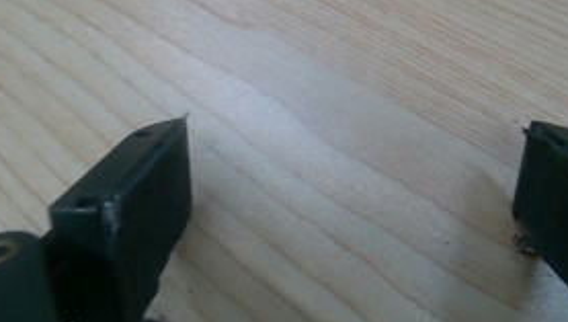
### Can you tell if pixel x=306, y=113 is closer to the camera than pixel x=101, y=197?
1: No
2: Yes
1

### Distance, pixel x=439, y=298 to pixel x=101, y=197?
1: 7.1 centimetres
2: 4.7 centimetres
1

### distance from camera to pixel x=439, y=298?
1: 2.9 centimetres
2: 17.3 centimetres
3: 9.6 centimetres
4: 5.3 centimetres
3

### Of pixel x=222, y=275 and pixel x=93, y=199, which has the smaller depth?
1: pixel x=222, y=275
2: pixel x=93, y=199
2

### what is the distance from camera to pixel x=335, y=304 minus the distance to pixel x=142, y=261
1: 1.3 centimetres
2: 4.5 centimetres
3: 2.4 centimetres
4: 8.4 centimetres
3

### how far between pixel x=93, y=199 and pixel x=306, y=113
1: 9.9 centimetres
2: 6.4 centimetres
3: 4.1 centimetres
2

